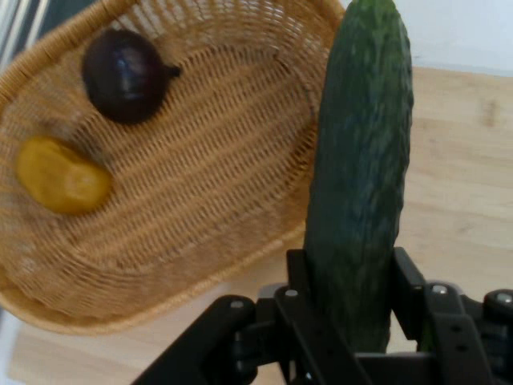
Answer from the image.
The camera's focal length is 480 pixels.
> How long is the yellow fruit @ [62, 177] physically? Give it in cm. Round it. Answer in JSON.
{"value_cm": 9}
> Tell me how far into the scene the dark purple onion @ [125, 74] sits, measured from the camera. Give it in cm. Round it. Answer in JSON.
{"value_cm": 40}
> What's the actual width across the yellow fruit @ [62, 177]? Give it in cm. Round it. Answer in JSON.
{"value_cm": 6}
